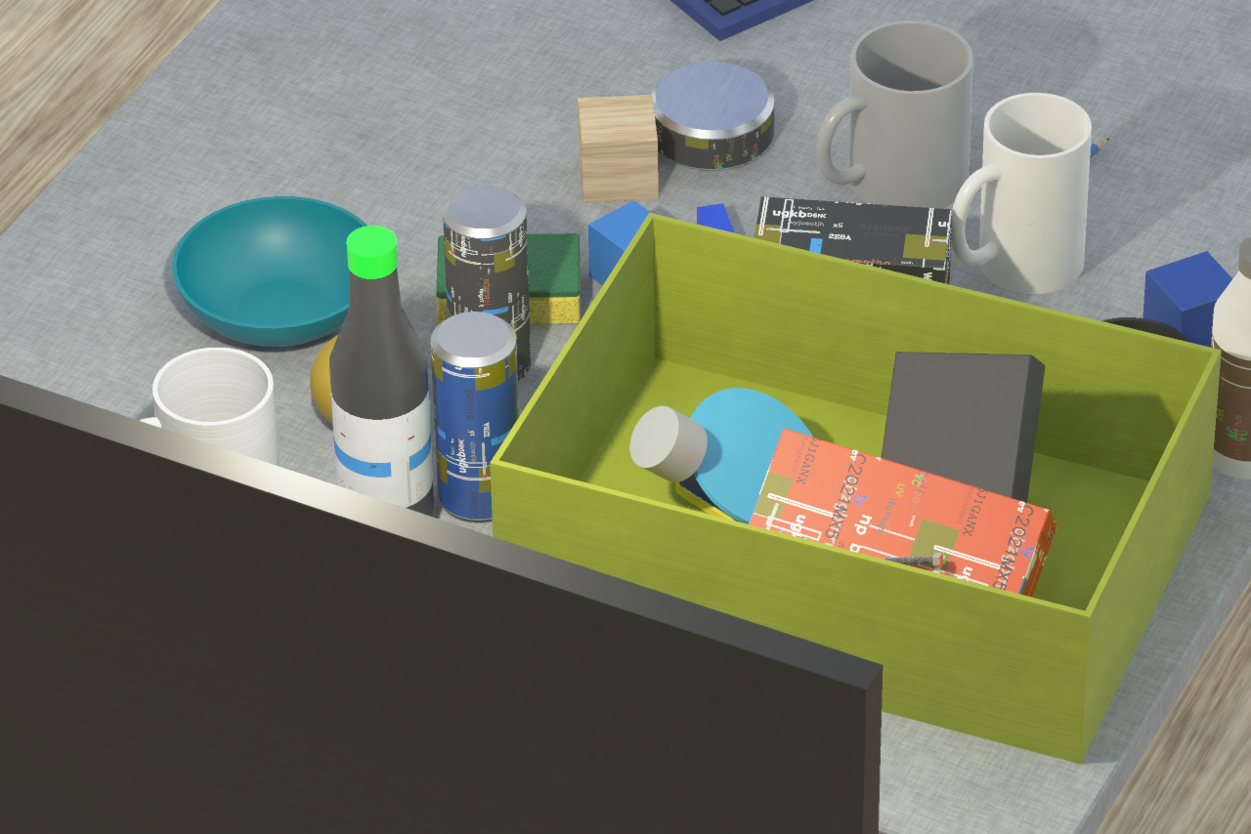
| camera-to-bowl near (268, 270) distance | 3.56 metres |
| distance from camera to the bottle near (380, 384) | 3.26 metres |
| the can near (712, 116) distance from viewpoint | 3.64 metres |
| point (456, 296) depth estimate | 3.43 metres |
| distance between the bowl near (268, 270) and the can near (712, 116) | 0.32 metres |
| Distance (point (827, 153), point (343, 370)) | 0.45 metres |
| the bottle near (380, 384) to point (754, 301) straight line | 0.29 metres |
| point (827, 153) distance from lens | 3.57 metres |
